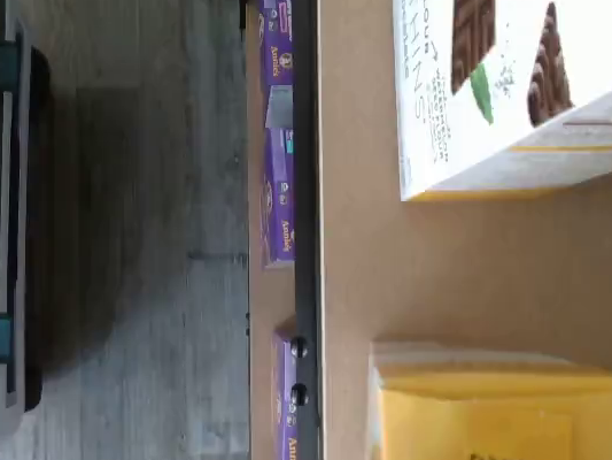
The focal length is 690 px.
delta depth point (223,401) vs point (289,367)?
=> Just about 271 mm.
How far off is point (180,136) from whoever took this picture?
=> It's about 1009 mm away.
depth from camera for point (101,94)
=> It's roughly 1001 mm from the lens.
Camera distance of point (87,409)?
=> Somewhere near 951 mm.
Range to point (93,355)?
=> I'd estimate 960 mm.
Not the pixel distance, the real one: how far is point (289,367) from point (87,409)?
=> I get 390 mm.
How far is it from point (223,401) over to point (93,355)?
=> It comes to 190 mm.
